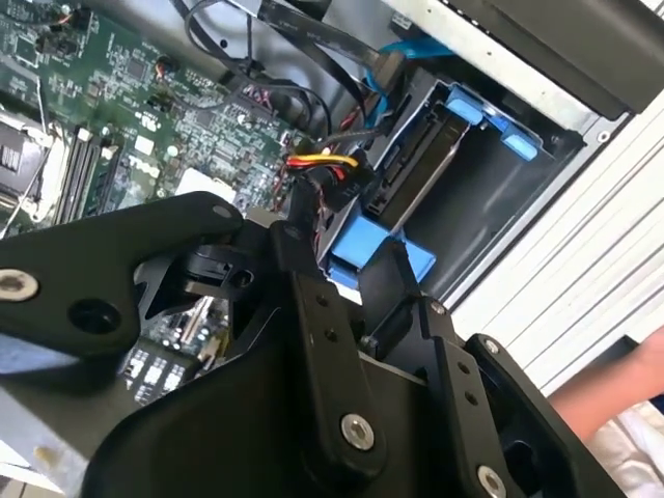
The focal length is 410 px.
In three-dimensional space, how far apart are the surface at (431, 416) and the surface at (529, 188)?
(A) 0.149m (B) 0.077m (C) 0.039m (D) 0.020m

A

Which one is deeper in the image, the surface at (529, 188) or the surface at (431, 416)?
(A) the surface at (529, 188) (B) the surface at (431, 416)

A

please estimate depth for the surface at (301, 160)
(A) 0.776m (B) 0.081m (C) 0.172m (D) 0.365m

C

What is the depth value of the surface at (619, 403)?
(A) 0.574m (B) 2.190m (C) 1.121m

A

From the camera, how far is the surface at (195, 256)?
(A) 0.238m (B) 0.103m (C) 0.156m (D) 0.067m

B

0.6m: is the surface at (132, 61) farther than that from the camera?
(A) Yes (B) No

B

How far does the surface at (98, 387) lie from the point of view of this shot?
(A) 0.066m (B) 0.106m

A

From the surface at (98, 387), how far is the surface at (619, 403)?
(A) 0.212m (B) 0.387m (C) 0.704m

C

